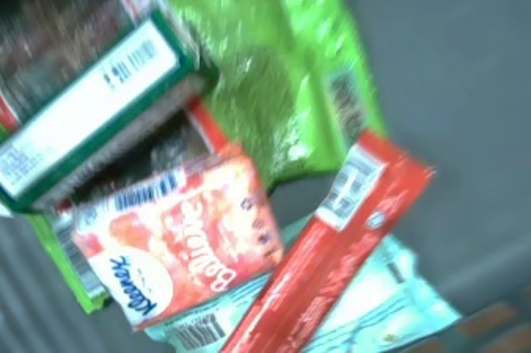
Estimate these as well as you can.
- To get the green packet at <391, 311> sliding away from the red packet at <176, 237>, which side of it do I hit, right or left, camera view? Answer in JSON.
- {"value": "left"}
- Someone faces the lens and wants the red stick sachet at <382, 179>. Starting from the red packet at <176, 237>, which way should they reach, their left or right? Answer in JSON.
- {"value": "left"}
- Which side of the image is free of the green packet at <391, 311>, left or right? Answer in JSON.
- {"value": "left"}
